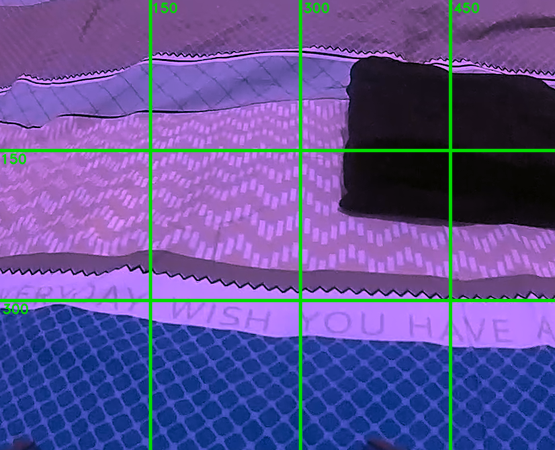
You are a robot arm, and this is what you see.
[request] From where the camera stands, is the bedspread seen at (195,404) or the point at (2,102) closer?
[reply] The bedspread seen at (195,404)
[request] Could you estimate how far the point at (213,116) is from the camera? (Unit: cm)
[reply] 51.8 cm
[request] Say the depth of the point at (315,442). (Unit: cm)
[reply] 22.4 cm
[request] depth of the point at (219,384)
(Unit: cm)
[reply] 25.5 cm
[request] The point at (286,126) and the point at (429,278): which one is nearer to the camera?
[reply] The point at (429,278)
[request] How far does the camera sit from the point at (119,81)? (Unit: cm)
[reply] 57.0 cm
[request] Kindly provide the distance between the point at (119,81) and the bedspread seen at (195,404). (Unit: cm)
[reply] 44.6 cm
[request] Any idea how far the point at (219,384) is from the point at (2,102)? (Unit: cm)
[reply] 53.0 cm
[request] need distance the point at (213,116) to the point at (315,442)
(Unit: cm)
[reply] 37.7 cm
